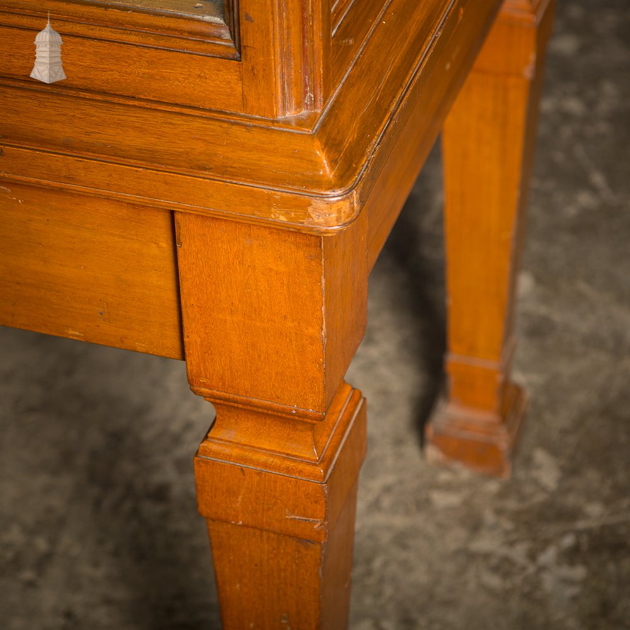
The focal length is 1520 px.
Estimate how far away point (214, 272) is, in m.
0.810
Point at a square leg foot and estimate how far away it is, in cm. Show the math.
Pixel: (476, 435)
Edges: (424, 450), (521, 422)
Apparent size = sqrt((521 - 424)^2 + (450 - 422)^2) = 101 px
Real size ≈ 10.8 cm
Depth = focal length * real size / apparent size = 1520 * 10.8 / 101 = 162.5 cm
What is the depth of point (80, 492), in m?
1.597
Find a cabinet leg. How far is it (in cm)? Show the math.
Pixel: (276, 415)
Edges: (261, 226), (286, 629)
Apparent size = sqrt((286 - 261)^2 + (629 - 226)^2) = 404 px
Real size ≈ 23.3 cm
Depth = focal length * real size / apparent size = 1520 * 23.3 / 404 = 87.7 cm
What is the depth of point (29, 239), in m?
0.855
